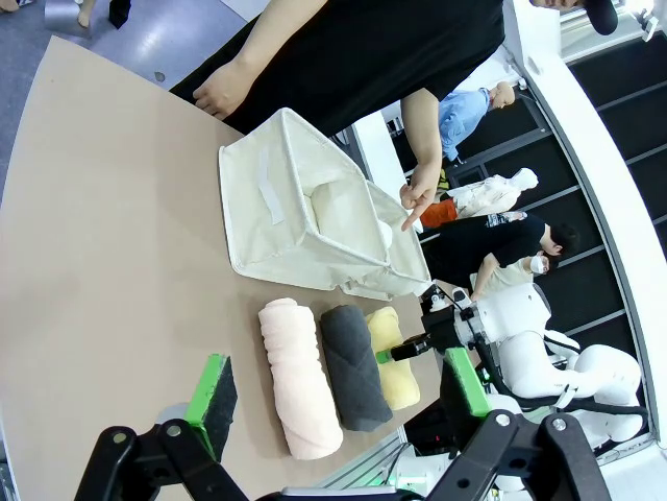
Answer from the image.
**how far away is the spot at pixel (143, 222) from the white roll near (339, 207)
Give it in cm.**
Approx. 42 centimetres.

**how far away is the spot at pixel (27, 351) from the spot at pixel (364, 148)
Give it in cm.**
Approx. 128 centimetres.

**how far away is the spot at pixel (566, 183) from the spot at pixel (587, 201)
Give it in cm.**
Approx. 31 centimetres.

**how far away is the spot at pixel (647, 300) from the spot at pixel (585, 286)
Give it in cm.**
Approx. 75 centimetres.

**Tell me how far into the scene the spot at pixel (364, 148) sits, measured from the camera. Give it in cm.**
Approx. 136 centimetres.

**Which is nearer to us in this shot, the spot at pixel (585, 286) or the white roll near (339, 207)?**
The white roll near (339, 207).

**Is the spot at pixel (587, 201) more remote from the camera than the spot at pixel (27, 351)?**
Yep.

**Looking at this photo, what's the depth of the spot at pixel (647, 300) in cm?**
Approx. 287 centimetres.

